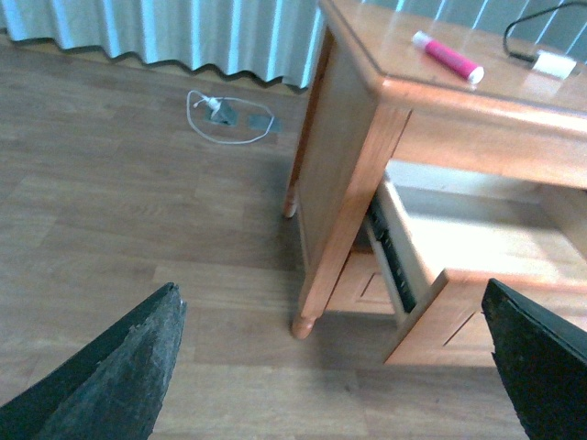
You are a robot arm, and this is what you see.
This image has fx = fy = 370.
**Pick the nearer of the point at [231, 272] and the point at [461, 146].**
The point at [461, 146].

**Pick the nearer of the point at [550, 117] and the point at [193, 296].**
The point at [550, 117].

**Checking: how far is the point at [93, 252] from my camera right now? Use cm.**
About 76.1 centimeters.

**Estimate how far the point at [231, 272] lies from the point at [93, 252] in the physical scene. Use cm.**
About 29.1 centimeters.

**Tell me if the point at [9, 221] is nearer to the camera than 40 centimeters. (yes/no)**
No.

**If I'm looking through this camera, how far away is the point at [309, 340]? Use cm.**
About 70.2 centimeters.

